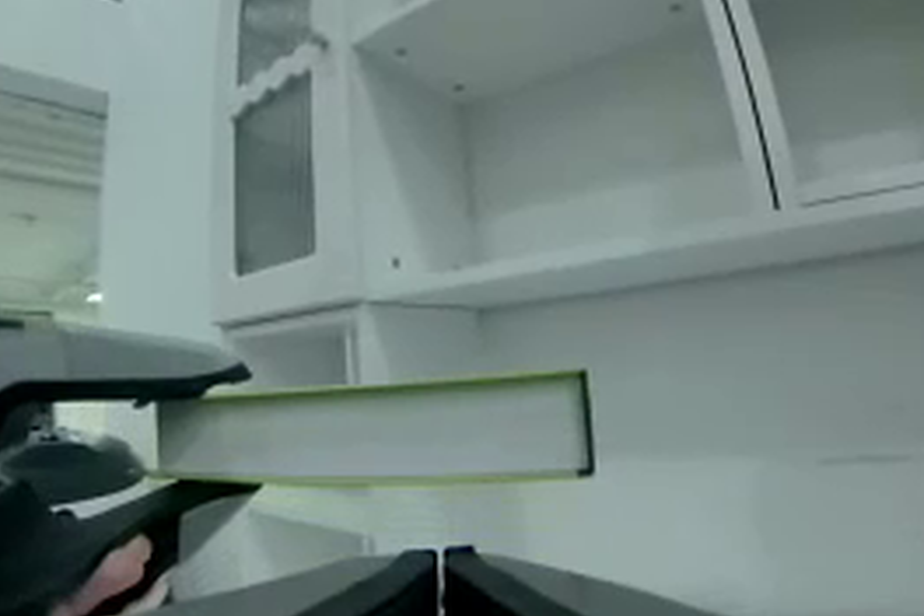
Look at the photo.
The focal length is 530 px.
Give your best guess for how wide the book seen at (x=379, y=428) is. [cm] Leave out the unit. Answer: 2.9
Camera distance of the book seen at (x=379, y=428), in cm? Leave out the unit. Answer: 15.0
